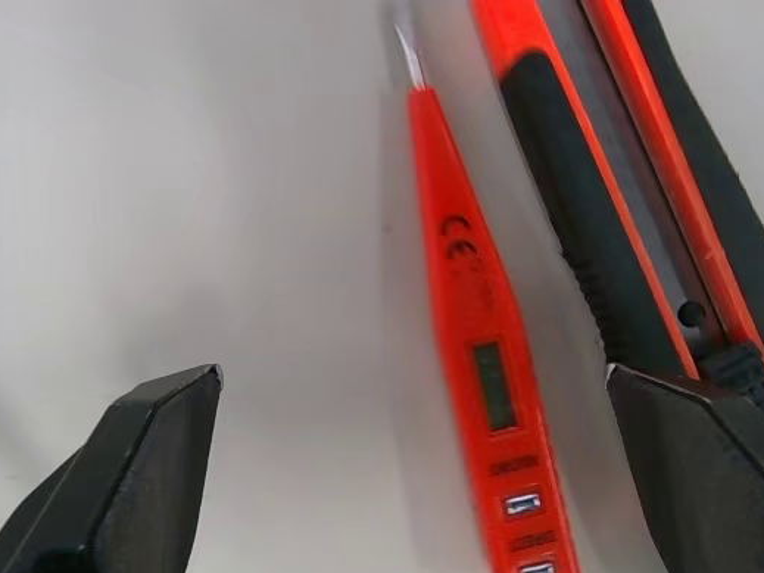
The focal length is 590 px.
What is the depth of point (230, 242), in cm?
11.6
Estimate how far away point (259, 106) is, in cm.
11.3
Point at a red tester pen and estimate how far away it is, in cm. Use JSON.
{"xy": [485, 368], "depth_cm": 10.9}
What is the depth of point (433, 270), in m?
0.110
